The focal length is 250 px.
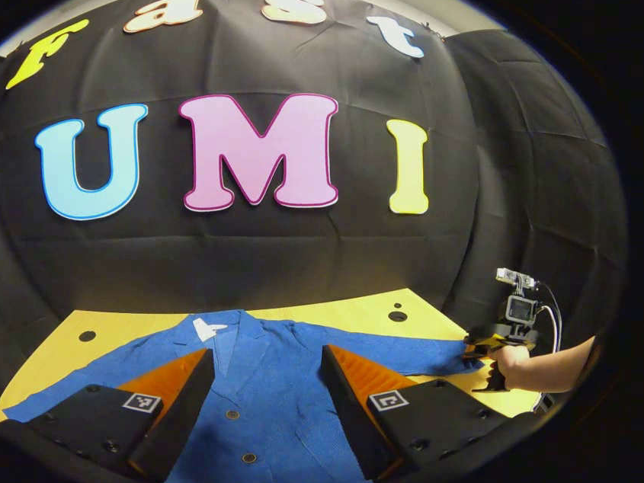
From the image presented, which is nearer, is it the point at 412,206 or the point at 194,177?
the point at 194,177

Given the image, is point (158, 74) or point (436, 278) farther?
point (436, 278)

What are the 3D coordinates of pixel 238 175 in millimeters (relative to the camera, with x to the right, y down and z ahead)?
(-171, -161, 475)

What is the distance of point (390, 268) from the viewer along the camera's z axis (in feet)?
2.31

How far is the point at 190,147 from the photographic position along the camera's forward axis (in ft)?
1.39

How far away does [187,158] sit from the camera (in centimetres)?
42.7

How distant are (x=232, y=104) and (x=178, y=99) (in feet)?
0.39

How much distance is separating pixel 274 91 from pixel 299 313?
2.084ft

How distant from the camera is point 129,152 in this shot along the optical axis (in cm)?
36.4

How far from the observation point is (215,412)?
28.3 centimetres

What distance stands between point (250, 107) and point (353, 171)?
0.925 feet

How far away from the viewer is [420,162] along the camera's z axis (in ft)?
1.94

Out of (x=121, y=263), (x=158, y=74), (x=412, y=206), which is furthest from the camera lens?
(x=412, y=206)

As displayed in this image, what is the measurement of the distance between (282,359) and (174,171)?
1.714 feet

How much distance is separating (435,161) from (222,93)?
57.0cm

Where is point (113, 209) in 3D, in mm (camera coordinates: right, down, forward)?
(-453, -89, 389)

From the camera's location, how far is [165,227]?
457 mm

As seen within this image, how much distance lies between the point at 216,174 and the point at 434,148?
0.58 meters

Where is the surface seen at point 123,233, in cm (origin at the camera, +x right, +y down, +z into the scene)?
(-44.7, -2.5, 42.0)

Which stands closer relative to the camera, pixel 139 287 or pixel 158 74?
pixel 158 74

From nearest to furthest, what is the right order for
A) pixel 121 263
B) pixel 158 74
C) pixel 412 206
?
pixel 158 74 → pixel 121 263 → pixel 412 206

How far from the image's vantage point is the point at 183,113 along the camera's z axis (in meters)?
0.39

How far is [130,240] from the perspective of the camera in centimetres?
43.3
